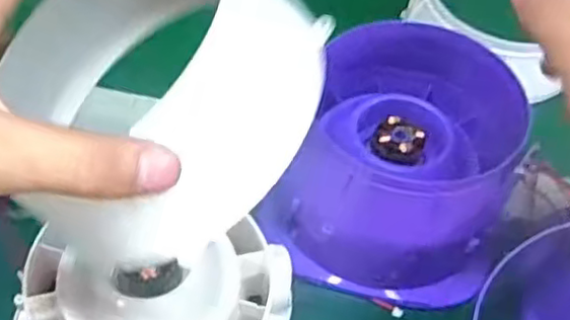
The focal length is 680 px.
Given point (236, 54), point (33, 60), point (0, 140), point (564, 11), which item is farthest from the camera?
point (33, 60)

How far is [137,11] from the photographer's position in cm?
28.6

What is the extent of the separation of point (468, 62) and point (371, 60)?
50 millimetres

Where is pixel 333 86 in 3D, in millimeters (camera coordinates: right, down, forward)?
(26, -42, 398)

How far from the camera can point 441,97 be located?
391 mm

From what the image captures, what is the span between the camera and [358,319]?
39.1cm

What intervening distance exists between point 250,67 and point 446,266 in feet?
0.75

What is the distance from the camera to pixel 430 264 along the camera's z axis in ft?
1.32

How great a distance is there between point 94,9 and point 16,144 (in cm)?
12.5

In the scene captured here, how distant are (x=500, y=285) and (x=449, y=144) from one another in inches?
3.46

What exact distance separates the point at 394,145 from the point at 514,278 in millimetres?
103

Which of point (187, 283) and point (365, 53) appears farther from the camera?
point (365, 53)

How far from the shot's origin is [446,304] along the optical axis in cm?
40.1

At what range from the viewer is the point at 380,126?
40.0 centimetres

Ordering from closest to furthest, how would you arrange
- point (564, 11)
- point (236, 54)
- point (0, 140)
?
point (0, 140), point (236, 54), point (564, 11)

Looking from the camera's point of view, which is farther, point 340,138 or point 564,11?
point 340,138

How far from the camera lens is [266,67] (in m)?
0.23

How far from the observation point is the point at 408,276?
1.329 ft

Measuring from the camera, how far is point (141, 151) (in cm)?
19.0

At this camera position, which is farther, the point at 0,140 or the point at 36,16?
the point at 36,16

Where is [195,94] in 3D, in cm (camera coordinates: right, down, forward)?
(-2.9, -2.1, 21.7)

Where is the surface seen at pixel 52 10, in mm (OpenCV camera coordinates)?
(-96, -62, 270)
